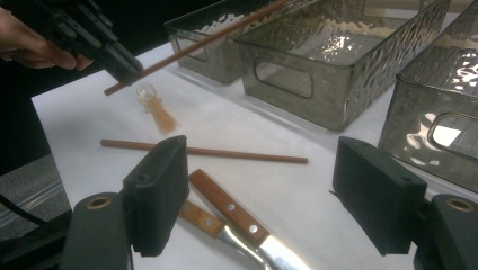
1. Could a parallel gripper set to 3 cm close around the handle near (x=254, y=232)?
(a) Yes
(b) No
(a) Yes
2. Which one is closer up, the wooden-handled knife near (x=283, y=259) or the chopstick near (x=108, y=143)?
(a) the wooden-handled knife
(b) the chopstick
(a) the wooden-handled knife
